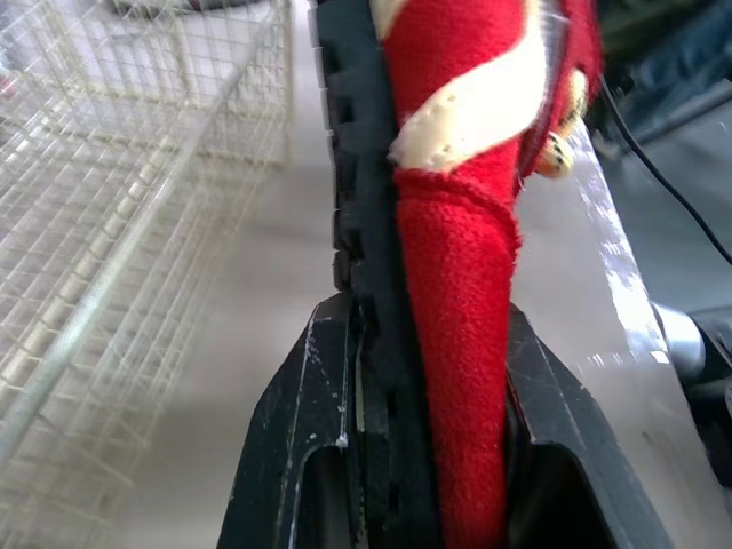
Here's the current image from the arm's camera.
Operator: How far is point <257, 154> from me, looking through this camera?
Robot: 0.307 m
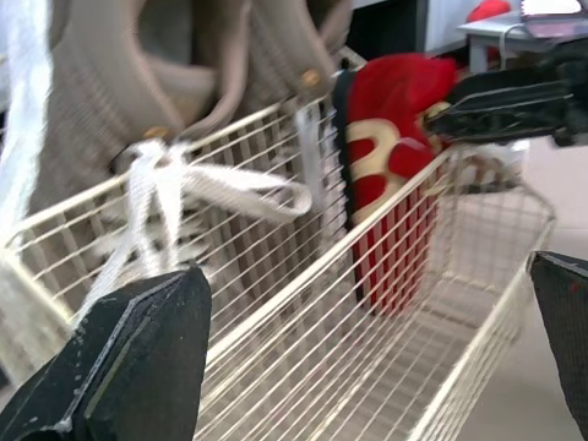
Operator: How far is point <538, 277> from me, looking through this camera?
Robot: 0.094 m
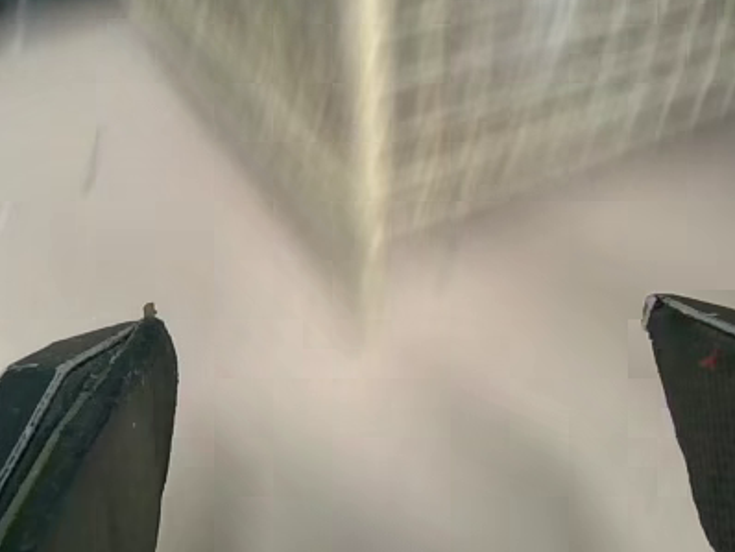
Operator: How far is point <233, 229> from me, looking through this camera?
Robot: 0.207 m
